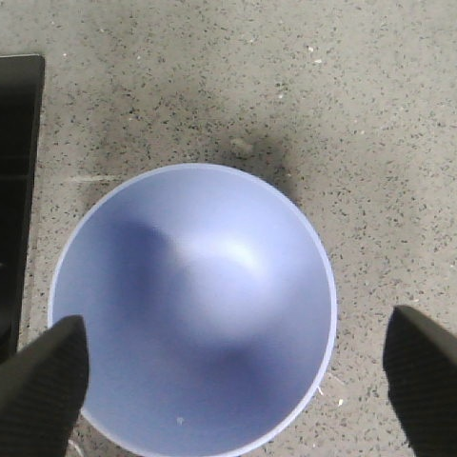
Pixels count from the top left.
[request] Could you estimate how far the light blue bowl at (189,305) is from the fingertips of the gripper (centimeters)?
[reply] 19.0
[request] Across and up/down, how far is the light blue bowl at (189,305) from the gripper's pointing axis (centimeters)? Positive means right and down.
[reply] [-3.1, 8.8]
